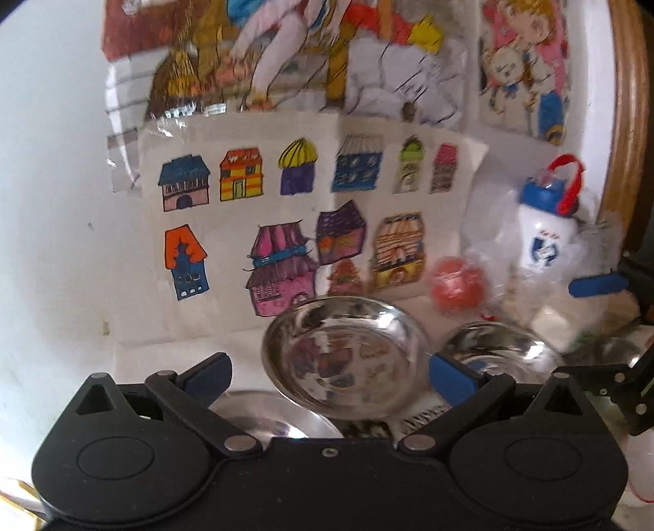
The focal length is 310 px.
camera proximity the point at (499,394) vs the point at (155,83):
point at (499,394)
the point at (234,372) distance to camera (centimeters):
29.1
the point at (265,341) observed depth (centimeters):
29.3
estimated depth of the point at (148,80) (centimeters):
18.7
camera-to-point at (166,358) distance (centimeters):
29.6
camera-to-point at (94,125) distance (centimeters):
18.6
